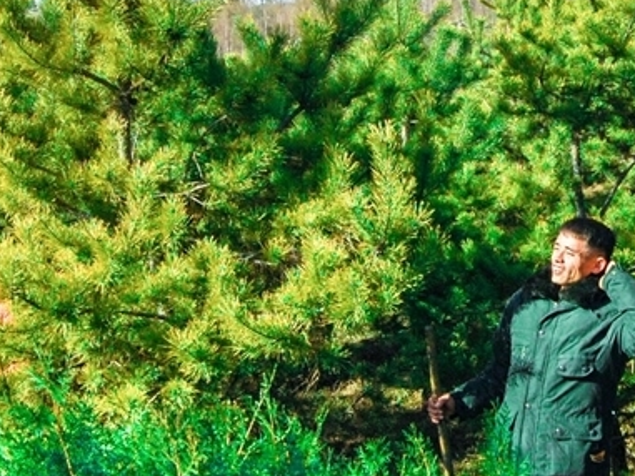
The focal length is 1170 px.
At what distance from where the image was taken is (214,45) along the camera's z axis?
4240 mm

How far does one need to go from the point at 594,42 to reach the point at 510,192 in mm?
963

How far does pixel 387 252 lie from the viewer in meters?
3.89

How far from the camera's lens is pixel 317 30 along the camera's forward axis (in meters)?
4.38

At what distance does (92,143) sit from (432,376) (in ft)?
5.17

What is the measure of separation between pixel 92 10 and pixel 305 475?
7.45 ft

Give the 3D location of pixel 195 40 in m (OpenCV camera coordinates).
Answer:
(-0.39, -0.67, 4.16)

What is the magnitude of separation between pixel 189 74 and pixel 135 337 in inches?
37.3

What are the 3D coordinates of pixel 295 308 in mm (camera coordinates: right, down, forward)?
(-57, 233, 3843)

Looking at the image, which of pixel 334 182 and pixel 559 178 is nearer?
pixel 334 182

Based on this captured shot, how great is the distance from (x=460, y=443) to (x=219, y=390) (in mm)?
3044

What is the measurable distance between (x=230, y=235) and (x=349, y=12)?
0.95 m

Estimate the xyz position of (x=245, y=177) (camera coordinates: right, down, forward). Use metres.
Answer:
(-0.23, -0.20, 4.13)

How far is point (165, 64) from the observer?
4153mm

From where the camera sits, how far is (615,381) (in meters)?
3.77

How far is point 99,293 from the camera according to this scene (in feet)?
12.5

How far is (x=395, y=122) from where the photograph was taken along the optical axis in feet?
15.9

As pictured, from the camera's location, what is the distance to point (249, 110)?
4307 mm

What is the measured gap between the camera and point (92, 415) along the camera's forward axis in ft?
10.2
